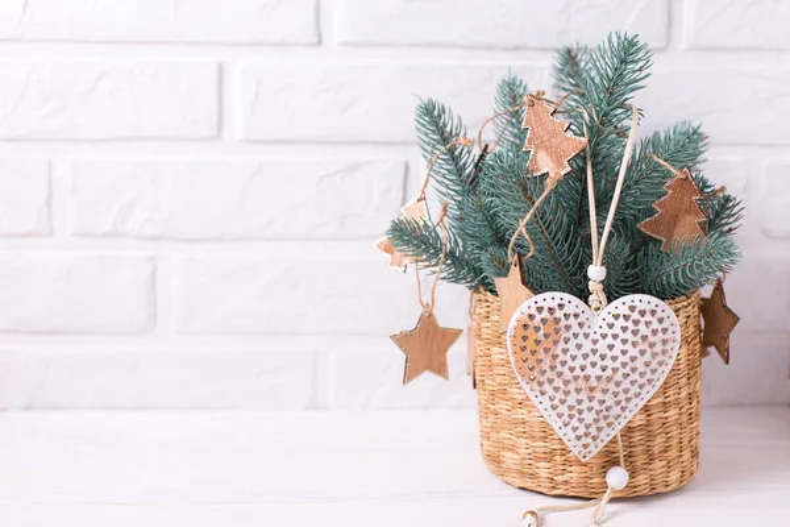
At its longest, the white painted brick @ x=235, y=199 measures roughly 0.232 metres.
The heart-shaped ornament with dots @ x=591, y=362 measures 0.092 metres across.
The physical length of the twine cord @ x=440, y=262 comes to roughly 0.066 metres.
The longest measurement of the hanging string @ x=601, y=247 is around 0.114 metres.
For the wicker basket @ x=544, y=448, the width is 0.127 metres.
